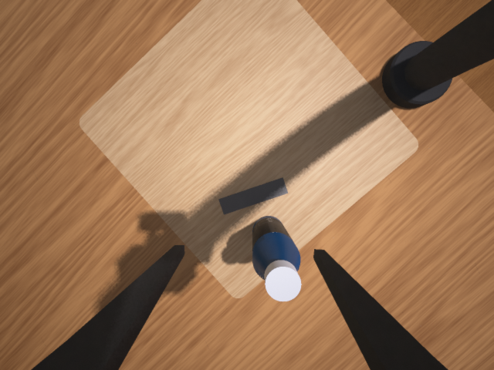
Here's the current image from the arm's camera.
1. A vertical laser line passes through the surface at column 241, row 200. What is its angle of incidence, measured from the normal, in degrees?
0
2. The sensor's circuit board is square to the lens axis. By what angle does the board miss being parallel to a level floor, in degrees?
3
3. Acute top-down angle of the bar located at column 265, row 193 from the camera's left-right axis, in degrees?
19
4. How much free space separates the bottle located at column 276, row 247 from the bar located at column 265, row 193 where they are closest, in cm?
2.4
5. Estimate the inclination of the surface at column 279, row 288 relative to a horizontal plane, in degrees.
0
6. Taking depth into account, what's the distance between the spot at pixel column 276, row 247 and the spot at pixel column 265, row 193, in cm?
12.5
